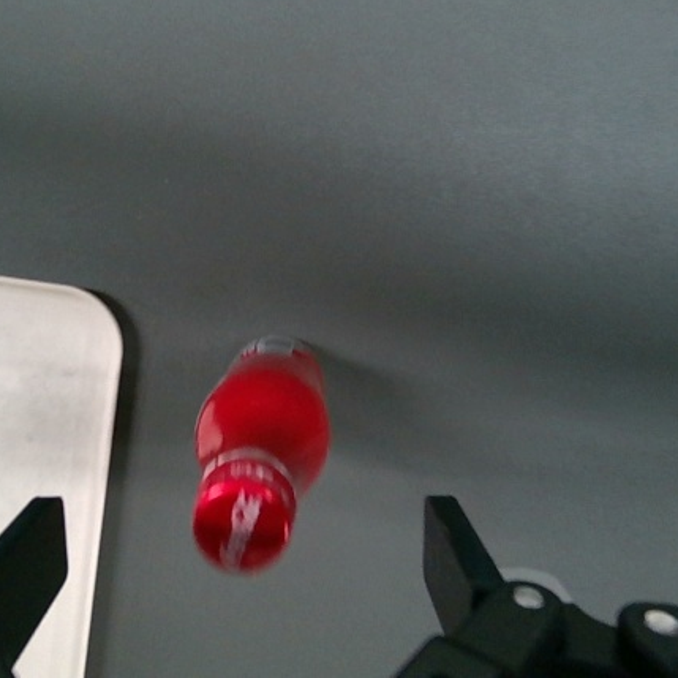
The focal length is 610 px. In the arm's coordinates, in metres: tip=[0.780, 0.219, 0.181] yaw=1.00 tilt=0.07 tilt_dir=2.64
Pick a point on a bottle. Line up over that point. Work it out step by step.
Bottle: at (256, 449)
Where the gripper would land: (240, 496)
Error right in the picture ≈ 0.004 m
Error up in the picture ≈ 0.009 m
Picture right, in the arm's axes = (cos(yaw), sin(yaw)) = (cos(1.00), sin(1.00)) = (0.540, 0.841)
Picture up, in the arm's axes = (-sin(yaw), cos(yaw)) = (-0.841, 0.540)
Move = error right × picture right + error up × picture up = 0.004 × (0.540, 0.841) + 0.009 × (-0.841, 0.540) = (-0.005, 0.008) m
Goal = tip + move = (0.780, 0.219) + (-0.005, 0.008) = (0.775, 0.227) m
Distance to move = √((-0.005)² + 0.008²) = 0.009 m
Lined up before the move (within 0.02 m)? 0.009 < 0.02, so yes
